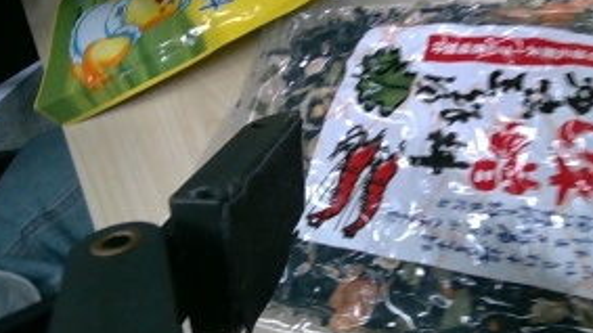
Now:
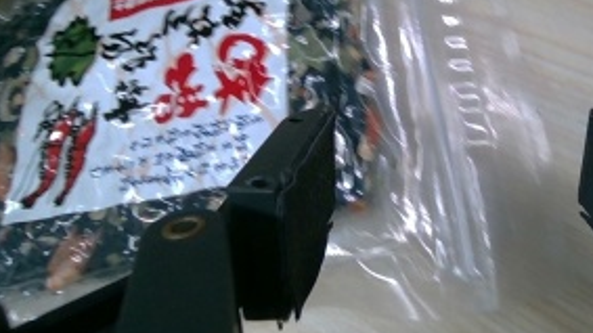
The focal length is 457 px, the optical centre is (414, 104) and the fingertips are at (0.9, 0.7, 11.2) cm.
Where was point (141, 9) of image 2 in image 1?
[462, 59]
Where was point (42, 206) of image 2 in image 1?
[328, 231]
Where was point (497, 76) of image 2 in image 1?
out of view
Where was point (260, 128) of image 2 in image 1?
out of view
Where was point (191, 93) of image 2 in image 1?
[521, 168]
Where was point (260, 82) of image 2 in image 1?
out of view
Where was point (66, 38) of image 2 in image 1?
[374, 64]
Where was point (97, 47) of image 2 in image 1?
[411, 84]
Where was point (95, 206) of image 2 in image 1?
[389, 253]
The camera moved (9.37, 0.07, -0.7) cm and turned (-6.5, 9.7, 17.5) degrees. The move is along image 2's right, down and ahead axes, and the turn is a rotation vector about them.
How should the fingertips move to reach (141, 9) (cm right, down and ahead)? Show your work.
In image 1: (462, 59)
Lens distortion: small
With the camera's turn undone = (462, 59) rotated by (6.5, -9.7, -17.5) degrees = (362, 6)
Parallax in x = 362 - 141 = 221 px
Pixels from centre = 362 - 414 = -52 px
Depth = (focal length · move right - pixels from centre · move ahead) / parallax = (457 · 9.37 - (-52) · (-0.7)) / 221 = (4282.09 - 36.4) / 221 = 4245.69 / 221 = 19.2 cm
Right of the camera = (x - centre x) · depth / focal length = (141 - 414) · 19.2 / 457 = -11.5 cm
Down from the camera = (y - centre y) · depth / focal length = (9 - 104) · 19.2 / 457 = -4.0 cm
Offset = (right, down, depth) - fingertips = (-11.5, -4.0, 19.2) - (0.9, 0.7, 11.2) = (-12.4, -4.7, 8.0) cm
Is that point where the fingertips would close? no
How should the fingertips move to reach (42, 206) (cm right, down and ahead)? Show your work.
In image 1: (328, 231)
Lens distortion: small
With the camera's turn undone = (328, 231) rotated by (6.5, -9.7, -17.5) degrees = (285, 213)
Parallax in x = 285 - 42 = 243 px
Pixels from centre = 285 - 414 = -129 px
Depth = (focal length · move right - pixels from centre · move ahead) / parallax = (457 · 9.37 - (-129) · (-0.7)) / 243 = (4282.09 - 90.3) / 243 = 4191.79 / 243 = 17.3 cm
Right of the camera = (x - centre x) · depth / focal length = (42 - 414) · 17.3 / 457 = -14.1 cm
Down from the camera = (y - centre y) · depth / focal length = (206 - 104) · 17.3 / 457 = 3.9 cm
Offset = (right, down, depth) - fingertips = (-14.1, 3.9, 17.3) - (0.9, 0.7, 11.2) = (-15.0, 3.2, 6.1) cm
Is that point where the fingertips would close? no
